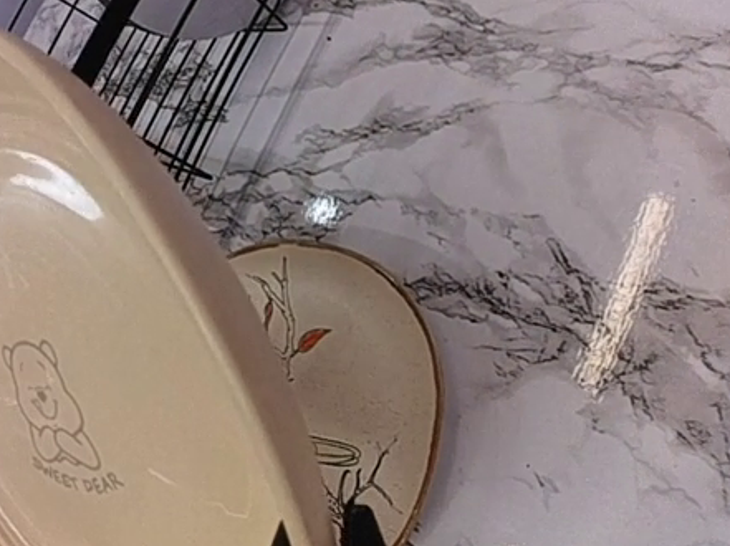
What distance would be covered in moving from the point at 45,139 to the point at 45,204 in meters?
0.016

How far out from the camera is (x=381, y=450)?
27.5 centimetres

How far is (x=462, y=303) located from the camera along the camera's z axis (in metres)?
0.287

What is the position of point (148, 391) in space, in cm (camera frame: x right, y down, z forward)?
(-4.4, 2.5, 10.9)

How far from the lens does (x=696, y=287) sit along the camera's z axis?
0.764 feet

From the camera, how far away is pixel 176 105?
0.442 metres

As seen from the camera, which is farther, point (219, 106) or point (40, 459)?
point (219, 106)

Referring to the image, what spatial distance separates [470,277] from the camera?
0.945 feet

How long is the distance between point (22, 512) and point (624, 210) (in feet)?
0.929

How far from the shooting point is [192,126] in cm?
42.3

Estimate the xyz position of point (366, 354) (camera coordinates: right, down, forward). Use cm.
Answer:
(0.1, 4.2, 29.1)

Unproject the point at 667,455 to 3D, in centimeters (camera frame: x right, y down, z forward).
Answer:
(13.5, 8.1, 22.2)

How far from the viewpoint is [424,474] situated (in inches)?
9.65

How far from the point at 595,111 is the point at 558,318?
109mm

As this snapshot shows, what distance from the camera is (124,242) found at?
0.097 meters

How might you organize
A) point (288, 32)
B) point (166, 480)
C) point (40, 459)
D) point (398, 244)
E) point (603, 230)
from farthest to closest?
1. point (288, 32)
2. point (398, 244)
3. point (603, 230)
4. point (40, 459)
5. point (166, 480)

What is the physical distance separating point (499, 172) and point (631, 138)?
0.240 feet

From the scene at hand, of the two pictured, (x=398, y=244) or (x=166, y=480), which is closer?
(x=166, y=480)

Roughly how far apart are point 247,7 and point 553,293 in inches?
10.76

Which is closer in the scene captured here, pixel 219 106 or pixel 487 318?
pixel 487 318

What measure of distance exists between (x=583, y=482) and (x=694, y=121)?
0.181 m

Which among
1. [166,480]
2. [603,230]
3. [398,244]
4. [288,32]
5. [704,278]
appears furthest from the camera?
[288,32]

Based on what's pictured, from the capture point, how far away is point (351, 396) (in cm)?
29.1
